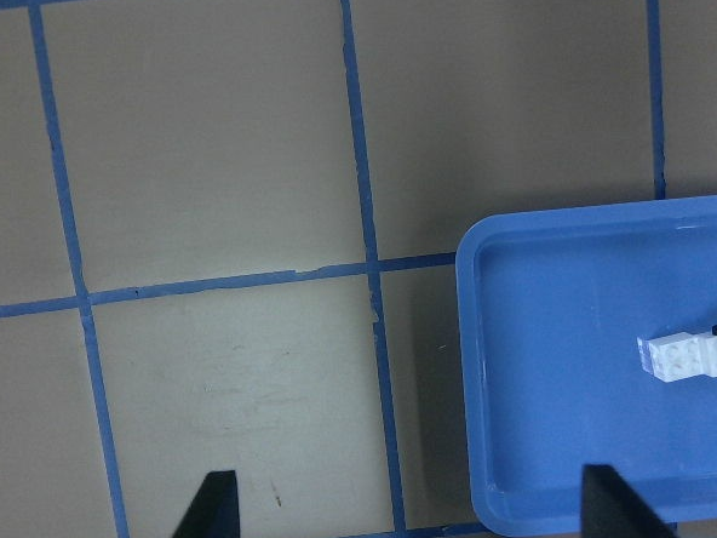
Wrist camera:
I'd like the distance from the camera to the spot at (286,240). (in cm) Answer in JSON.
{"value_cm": 46}
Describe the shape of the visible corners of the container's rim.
The visible corners of the rim are rounded.
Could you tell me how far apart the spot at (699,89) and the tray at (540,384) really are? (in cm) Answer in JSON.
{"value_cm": 27}
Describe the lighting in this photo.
Dim and somewhat uneven, with soft shadows.
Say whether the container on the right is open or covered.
It is open at the top, with no lid on it.
